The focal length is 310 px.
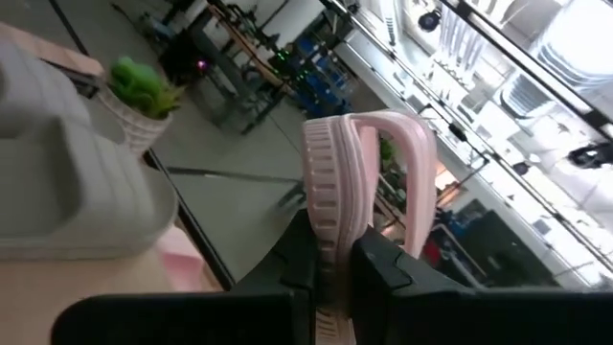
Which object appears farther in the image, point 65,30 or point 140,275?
point 65,30

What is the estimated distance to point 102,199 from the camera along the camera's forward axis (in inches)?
8.53

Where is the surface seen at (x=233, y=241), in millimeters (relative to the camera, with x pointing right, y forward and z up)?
(-518, 2254, -514)

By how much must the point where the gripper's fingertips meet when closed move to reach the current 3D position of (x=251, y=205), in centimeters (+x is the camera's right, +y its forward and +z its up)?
(-49.5, 271.6, -30.5)

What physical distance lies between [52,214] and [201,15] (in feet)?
13.18

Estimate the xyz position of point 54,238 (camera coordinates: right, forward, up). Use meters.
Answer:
(-0.165, 0.203, -0.045)

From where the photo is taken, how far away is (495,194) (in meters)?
4.42

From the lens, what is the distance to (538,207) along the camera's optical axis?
425.1cm

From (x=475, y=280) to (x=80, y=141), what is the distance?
10.194 ft

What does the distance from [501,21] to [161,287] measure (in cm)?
349.5

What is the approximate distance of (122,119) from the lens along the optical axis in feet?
1.62

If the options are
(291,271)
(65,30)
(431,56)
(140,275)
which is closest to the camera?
(291,271)

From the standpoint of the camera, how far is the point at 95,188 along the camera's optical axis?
0.704 feet

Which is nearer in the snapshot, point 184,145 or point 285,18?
point 184,145

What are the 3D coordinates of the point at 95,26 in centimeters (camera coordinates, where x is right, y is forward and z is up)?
(-201.2, 296.5, 137.4)

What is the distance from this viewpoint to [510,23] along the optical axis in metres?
2.86

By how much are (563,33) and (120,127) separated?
3028 millimetres

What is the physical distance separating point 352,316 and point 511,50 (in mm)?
3232

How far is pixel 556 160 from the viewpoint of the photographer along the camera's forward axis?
160.13 inches

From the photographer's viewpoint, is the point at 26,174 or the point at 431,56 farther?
the point at 431,56

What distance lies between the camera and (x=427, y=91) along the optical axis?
484.7 cm

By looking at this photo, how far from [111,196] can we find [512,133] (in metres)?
5.14

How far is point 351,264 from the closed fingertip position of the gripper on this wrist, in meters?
0.03

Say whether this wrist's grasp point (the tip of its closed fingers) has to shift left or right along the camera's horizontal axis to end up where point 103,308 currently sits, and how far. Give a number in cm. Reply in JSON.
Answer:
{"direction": "left", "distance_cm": 3.3}

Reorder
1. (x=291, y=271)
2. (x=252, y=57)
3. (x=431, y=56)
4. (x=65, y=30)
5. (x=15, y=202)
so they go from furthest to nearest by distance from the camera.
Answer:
1. (x=431, y=56)
2. (x=252, y=57)
3. (x=65, y=30)
4. (x=15, y=202)
5. (x=291, y=271)

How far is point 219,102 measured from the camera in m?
3.82

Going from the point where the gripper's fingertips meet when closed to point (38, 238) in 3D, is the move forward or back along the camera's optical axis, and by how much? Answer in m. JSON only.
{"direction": "forward", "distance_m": 0.089}
